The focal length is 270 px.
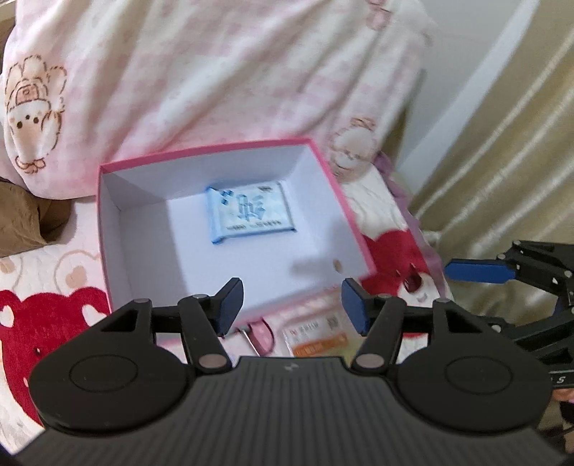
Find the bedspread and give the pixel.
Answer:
[54, 272]

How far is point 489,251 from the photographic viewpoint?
63.6cm

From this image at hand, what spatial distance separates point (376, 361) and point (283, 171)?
0.357 m

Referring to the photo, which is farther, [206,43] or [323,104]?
[323,104]

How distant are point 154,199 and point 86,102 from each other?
174mm

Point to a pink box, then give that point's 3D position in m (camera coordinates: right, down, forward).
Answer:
(341, 202), at (0.062, -0.028, 0.333)

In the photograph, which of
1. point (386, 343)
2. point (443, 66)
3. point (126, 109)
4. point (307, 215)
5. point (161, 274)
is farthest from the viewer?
point (443, 66)

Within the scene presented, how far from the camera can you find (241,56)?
24.5 centimetres

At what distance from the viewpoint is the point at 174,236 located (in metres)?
0.338

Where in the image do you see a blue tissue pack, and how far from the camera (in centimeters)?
(249, 213), 37.5 centimeters

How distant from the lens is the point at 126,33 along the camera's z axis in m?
0.163

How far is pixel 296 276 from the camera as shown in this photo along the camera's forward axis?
368 millimetres

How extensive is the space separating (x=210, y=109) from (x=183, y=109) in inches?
1.26

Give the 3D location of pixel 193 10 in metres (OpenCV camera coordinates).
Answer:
(-0.095, -0.207, 0.185)

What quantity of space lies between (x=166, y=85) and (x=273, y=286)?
0.278 meters

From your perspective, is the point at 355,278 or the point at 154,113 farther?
the point at 355,278

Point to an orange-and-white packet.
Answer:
(318, 333)

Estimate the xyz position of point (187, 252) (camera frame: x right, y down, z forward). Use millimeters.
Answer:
(-138, 36, 336)

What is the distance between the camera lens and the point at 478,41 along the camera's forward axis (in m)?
0.538

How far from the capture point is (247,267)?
355 mm

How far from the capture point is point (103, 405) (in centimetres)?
3.7
